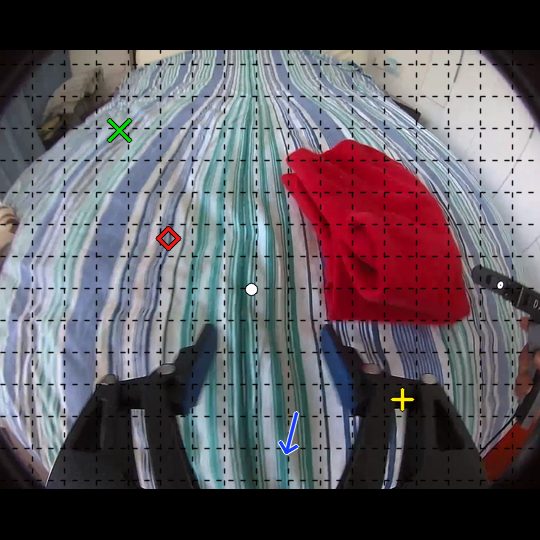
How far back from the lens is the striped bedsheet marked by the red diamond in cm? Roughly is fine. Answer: 18
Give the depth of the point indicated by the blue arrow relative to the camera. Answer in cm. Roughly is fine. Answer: 11
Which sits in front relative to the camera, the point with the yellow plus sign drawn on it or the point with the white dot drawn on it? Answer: point with the yellow plus sign drawn on it
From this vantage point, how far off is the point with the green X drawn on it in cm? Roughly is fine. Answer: 35
